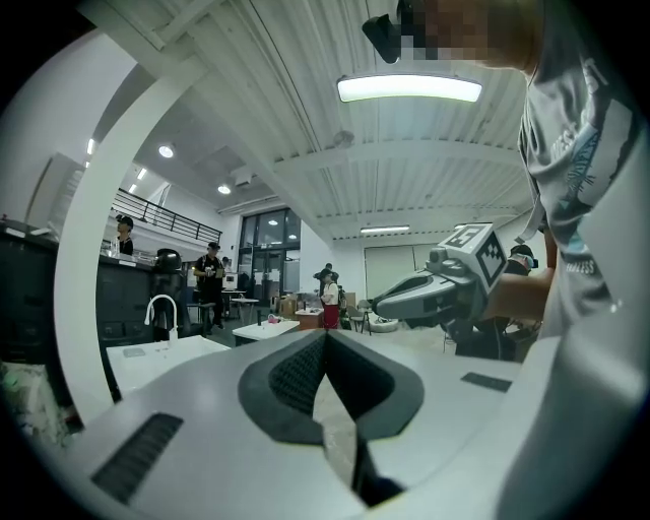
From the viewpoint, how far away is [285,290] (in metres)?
5.917

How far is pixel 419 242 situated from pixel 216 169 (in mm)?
7745

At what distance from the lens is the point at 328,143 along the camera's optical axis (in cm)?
162.8

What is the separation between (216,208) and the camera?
21.614 ft

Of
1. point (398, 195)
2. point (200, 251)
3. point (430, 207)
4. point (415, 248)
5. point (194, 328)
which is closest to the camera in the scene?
point (194, 328)

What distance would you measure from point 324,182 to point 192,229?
655.5cm

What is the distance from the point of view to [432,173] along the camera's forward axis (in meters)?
2.015

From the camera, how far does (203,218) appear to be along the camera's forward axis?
5.935 meters

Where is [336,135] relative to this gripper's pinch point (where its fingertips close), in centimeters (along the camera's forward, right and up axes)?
(106.2, 9.7, 114.9)

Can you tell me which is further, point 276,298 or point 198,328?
point 276,298

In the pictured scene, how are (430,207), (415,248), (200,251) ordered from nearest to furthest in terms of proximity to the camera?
(430,207)
(415,248)
(200,251)

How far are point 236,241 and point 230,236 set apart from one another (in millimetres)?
529

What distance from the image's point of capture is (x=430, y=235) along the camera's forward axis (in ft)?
16.027

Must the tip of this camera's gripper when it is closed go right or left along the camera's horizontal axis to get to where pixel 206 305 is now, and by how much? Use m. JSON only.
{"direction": "left", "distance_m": 1.205}

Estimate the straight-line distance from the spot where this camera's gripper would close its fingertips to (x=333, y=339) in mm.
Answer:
15

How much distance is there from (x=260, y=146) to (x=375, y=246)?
15.271ft

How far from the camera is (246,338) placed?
1217 mm

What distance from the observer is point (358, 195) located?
2.817m

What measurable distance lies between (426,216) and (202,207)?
8562mm

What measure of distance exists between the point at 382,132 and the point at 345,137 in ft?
2.085

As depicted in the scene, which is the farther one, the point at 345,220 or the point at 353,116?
the point at 345,220

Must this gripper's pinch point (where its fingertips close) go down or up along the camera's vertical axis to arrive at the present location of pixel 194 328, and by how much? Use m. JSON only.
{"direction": "down", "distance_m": 0.639}

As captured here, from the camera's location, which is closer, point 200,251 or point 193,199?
point 193,199

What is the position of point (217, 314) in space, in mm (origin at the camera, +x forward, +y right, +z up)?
(2742, -2267, -1227)

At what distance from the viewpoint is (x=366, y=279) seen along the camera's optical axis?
509.2 centimetres

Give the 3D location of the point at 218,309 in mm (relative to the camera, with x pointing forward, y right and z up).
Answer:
(2766, -2243, -1118)

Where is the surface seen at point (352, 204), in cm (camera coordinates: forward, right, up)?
(312.4, 59.0, 110.3)
